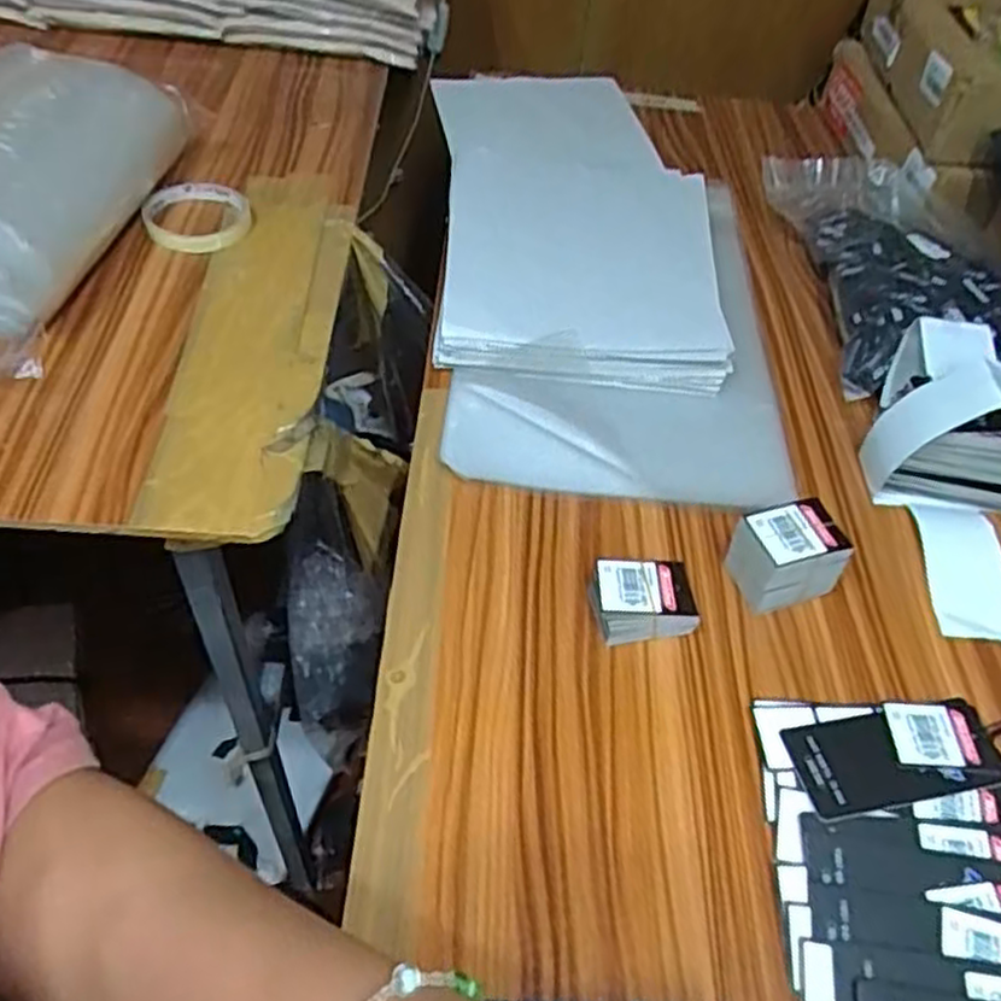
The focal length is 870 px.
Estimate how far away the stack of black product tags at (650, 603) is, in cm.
48.8
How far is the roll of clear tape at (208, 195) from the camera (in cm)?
70.8
